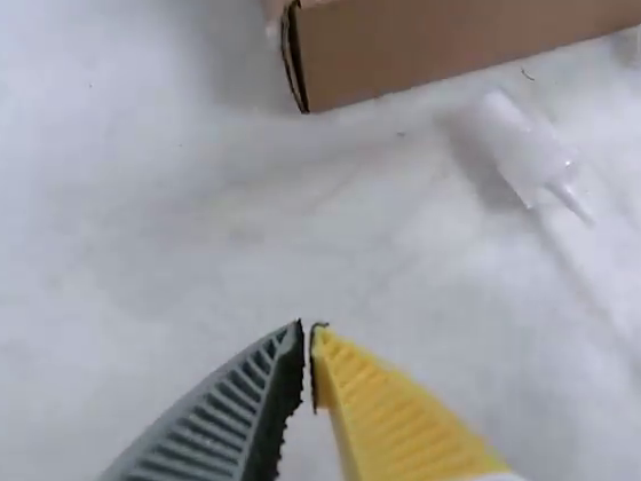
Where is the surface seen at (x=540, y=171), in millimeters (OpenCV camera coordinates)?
(80, -25, 185)

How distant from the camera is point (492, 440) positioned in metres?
0.15

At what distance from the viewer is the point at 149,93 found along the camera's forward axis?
208 mm

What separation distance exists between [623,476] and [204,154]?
0.17 meters

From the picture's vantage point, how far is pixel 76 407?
162 mm

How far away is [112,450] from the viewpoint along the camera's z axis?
157 mm

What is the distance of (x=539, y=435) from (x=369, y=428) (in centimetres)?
8.2

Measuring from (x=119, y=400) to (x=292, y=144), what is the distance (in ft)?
0.34

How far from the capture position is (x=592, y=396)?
0.509 ft

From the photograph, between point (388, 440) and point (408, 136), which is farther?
point (408, 136)

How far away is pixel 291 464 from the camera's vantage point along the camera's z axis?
0.501ft

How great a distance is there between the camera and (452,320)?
16.6 cm

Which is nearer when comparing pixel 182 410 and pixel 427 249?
pixel 182 410

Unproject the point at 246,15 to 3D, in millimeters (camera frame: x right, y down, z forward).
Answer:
(-31, -96, 221)

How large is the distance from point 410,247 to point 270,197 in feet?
0.17

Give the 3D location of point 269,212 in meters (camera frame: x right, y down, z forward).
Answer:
(-0.018, -0.010, 0.185)

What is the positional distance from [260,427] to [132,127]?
146mm

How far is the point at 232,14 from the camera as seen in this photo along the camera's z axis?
222mm

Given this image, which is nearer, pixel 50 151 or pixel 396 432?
pixel 396 432

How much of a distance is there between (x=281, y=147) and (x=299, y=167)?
12mm

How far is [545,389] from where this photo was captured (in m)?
0.16
